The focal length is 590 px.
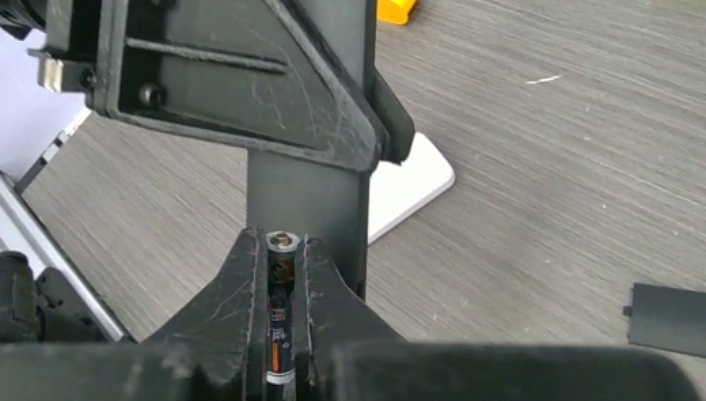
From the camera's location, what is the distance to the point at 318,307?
95mm

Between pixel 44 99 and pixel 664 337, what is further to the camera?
pixel 44 99

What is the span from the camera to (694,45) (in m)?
0.44

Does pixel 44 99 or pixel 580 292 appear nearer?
pixel 580 292

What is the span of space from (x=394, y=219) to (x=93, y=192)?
0.34 metres

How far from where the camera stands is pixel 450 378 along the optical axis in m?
0.03

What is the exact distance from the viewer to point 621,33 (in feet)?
1.52

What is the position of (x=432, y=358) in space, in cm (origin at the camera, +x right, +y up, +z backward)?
(0.5, -0.9, -3.5)

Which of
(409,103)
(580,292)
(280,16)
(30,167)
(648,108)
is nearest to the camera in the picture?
(280,16)

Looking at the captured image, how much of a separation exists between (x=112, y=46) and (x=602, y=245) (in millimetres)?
344

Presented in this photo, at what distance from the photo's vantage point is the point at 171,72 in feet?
0.56

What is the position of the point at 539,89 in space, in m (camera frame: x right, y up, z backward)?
(0.143, 0.087, -0.468)

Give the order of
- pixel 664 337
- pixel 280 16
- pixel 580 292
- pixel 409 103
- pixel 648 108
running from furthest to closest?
pixel 409 103
pixel 648 108
pixel 580 292
pixel 664 337
pixel 280 16

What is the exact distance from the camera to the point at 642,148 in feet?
1.39

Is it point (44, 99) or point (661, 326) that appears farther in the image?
point (44, 99)

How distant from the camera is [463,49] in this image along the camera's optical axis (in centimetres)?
50.8

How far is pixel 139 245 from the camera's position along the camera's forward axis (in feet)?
1.80

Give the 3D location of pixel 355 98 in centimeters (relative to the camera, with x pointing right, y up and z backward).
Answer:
(0.0, 2.7, -15.6)

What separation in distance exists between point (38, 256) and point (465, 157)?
0.44m

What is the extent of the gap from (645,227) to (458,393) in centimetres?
41.0

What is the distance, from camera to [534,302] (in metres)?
0.41

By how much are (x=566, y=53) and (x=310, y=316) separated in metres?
0.44

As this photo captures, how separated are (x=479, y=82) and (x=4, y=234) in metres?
0.53
